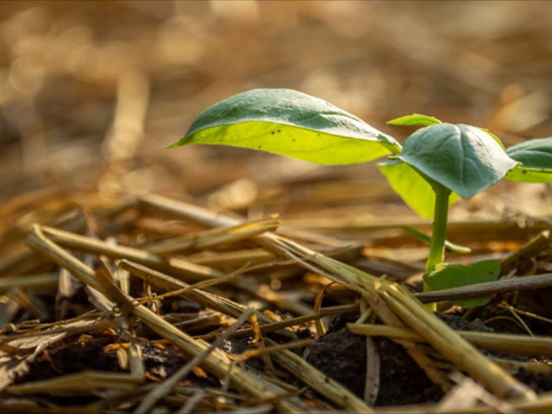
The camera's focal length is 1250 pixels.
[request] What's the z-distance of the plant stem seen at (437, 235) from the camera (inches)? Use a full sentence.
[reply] The z-distance from the camera to the plant stem seen at (437, 235) is 11.7 inches.
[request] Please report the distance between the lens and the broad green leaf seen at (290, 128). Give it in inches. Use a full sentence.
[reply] The broad green leaf seen at (290, 128) has a depth from the camera of 11.1 inches.
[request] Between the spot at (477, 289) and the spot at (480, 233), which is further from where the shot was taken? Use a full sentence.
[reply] Comparing how far the spot at (480, 233) and the spot at (477, 289) are from the camera, the farther is the spot at (480, 233).
